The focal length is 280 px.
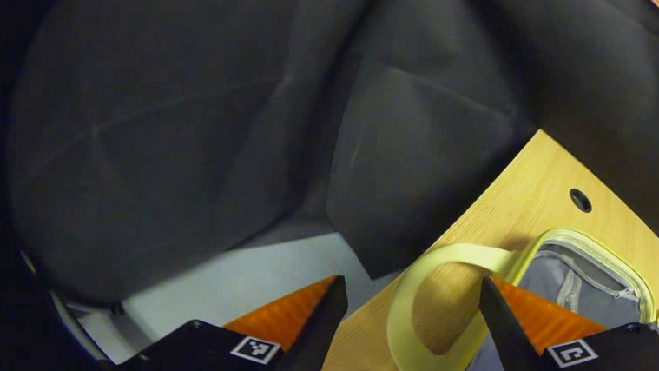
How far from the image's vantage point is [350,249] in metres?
1.18

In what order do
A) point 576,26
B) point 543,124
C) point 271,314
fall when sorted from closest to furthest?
point 271,314
point 576,26
point 543,124

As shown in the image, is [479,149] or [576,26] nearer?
[576,26]

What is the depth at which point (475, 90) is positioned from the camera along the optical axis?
539mm

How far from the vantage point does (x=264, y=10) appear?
1.276ft

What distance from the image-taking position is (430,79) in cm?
57.9

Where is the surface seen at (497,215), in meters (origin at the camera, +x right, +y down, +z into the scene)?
(0.246, 0.057, 0.356)

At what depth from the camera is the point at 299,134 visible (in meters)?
0.73

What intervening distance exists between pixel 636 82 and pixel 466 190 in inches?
21.78

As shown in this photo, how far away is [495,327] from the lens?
0.10m

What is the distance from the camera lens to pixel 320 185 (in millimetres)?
976

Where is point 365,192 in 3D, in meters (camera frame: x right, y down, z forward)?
(0.116, 0.026, 0.909)

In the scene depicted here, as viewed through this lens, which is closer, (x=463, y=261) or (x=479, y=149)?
(x=463, y=261)

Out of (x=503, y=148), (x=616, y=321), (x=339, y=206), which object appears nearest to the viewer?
(x=616, y=321)

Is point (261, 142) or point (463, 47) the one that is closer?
point (463, 47)

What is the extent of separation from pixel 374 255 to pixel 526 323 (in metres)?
1.06

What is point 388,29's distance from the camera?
528 mm

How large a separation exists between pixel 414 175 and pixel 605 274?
1.942 ft

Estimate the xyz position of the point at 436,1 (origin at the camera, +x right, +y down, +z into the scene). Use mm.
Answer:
(193, -448, 439)

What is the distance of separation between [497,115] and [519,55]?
0.592 feet

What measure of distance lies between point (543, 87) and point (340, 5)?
466 millimetres

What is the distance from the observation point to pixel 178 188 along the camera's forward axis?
0.65 metres

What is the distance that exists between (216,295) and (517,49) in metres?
1.40
